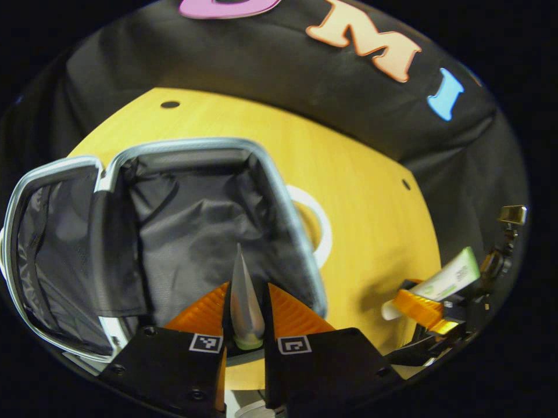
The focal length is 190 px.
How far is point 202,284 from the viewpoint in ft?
0.633

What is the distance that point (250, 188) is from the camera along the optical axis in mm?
285

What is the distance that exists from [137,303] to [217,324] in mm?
135

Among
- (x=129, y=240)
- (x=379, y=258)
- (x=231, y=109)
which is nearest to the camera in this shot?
(x=129, y=240)

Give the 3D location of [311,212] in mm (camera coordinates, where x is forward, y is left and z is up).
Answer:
(317, -57, -7)

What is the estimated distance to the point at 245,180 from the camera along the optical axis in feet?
0.956

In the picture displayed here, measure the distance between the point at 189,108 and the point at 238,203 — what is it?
35.5 cm

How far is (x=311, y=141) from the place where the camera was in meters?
0.470

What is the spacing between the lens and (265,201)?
0.842 ft

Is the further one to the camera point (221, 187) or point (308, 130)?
point (308, 130)

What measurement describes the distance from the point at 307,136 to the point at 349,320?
1.640 feet

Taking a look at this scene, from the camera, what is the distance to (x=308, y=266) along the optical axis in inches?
7.45

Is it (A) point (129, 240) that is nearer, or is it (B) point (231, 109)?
(A) point (129, 240)

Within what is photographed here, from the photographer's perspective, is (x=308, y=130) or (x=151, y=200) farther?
(x=308, y=130)

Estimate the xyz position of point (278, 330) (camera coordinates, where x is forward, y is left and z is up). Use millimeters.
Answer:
(72, -2, -67)

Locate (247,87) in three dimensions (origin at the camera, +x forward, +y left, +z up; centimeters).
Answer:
(43.4, 7.7, 41.0)

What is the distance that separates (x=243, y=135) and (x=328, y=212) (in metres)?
0.263

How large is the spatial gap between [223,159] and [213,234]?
12.7 centimetres

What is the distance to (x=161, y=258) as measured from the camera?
0.187 metres

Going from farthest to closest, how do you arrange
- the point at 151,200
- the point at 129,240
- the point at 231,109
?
the point at 231,109, the point at 151,200, the point at 129,240

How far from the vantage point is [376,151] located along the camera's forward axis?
611 mm

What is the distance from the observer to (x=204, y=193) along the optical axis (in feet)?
0.836

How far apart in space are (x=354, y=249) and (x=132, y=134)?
1.729ft
